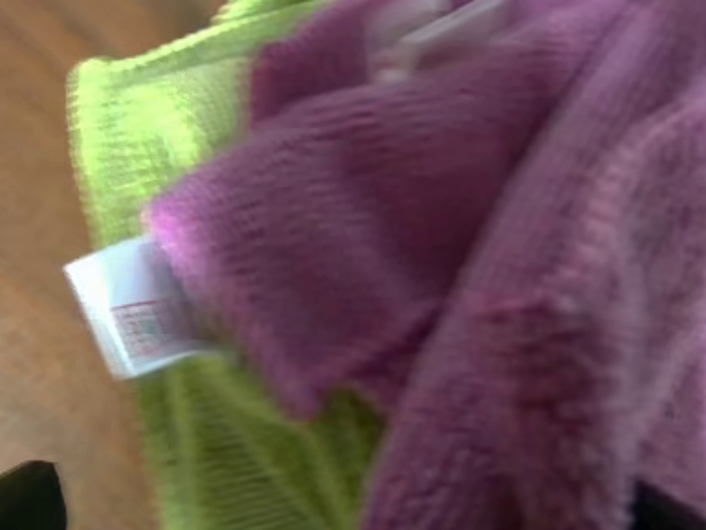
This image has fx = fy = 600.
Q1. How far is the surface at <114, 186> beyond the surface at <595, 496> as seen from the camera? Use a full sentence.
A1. The depth offset of the surface at <114, 186> relative to the surface at <595, 496> is 61 millimeters.

